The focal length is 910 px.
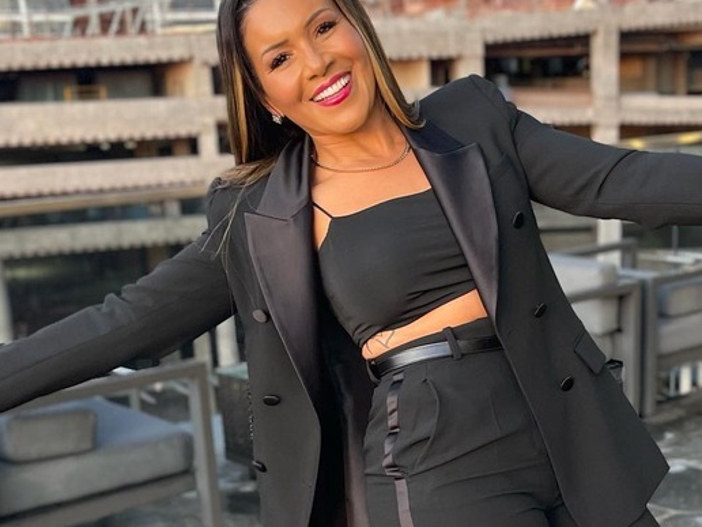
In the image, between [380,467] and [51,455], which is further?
[51,455]

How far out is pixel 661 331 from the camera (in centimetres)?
386

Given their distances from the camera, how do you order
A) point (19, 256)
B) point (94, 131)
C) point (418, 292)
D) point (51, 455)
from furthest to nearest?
point (94, 131) > point (19, 256) > point (51, 455) > point (418, 292)

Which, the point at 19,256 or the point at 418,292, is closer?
the point at 418,292

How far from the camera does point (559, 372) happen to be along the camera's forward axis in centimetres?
123

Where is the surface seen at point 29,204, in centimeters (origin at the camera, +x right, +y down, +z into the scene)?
(-202, -37, 573)

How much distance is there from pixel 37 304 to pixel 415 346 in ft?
19.9

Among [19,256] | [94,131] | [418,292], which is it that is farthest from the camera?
[94,131]

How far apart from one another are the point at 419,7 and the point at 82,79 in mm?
12998

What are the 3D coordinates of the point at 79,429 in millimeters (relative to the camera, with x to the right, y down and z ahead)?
(-770, 471, 2598)

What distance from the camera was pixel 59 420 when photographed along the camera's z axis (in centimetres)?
258

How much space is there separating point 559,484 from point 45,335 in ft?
2.42

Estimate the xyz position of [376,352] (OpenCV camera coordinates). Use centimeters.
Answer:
(3, 12, 125)

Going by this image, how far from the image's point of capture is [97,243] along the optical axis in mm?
6393

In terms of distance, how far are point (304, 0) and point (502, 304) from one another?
486mm

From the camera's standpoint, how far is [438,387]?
1.17 metres

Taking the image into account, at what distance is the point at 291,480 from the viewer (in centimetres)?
131

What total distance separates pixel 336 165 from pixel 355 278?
19cm

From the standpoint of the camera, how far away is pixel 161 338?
1.30 metres

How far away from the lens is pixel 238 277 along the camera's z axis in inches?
50.6

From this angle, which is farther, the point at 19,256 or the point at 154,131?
the point at 154,131

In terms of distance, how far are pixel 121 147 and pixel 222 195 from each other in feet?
117

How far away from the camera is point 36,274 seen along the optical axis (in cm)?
659
